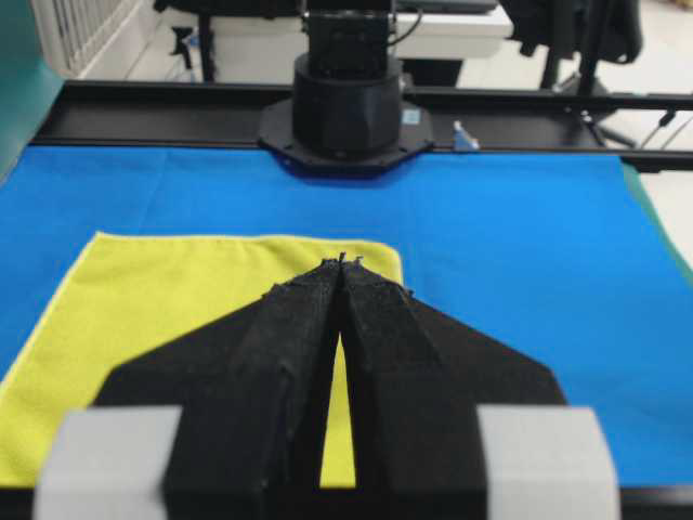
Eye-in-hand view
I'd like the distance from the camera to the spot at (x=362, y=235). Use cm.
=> approximately 63.5 cm
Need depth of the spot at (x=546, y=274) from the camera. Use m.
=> approximately 0.596 m
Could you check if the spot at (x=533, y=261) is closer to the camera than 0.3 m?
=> nope
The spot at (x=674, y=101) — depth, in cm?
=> approximately 87.9 cm
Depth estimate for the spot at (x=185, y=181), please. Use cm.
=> approximately 71.0 cm
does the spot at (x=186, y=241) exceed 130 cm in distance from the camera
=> nope
